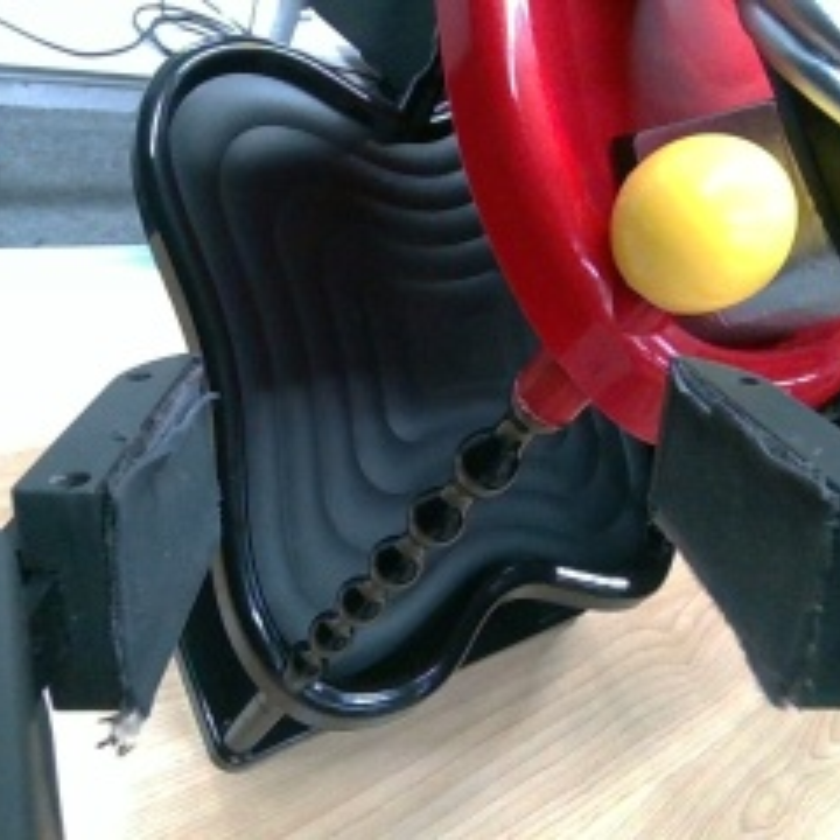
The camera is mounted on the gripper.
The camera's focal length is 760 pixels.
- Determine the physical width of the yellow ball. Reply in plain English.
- It's about 3 centimetres across.
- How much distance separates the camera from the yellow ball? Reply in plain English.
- 13 centimetres.
